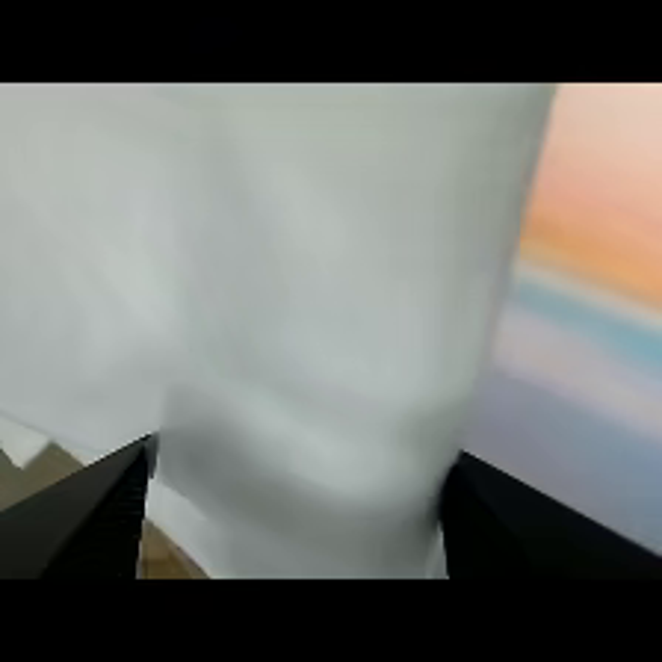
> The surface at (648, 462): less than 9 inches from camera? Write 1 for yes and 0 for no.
1
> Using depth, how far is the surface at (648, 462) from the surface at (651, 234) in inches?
about 2.0 inches
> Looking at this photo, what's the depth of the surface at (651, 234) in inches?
about 5.3 inches
